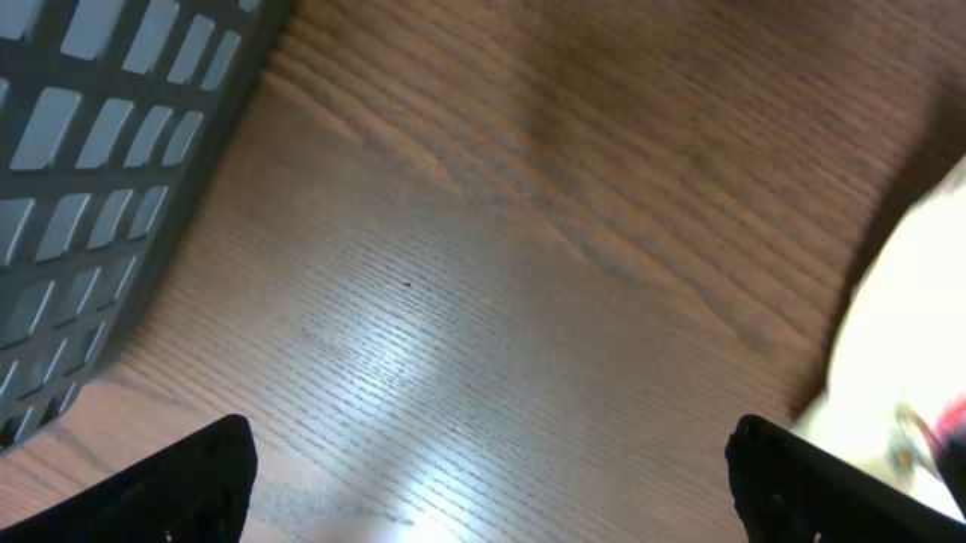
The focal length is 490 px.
What move do the gripper fingers need, in their own frame, to reach the grey slatted plastic basket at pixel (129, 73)?
Answer: 11.2 cm left, 6.1 cm up and 9.4 cm forward.
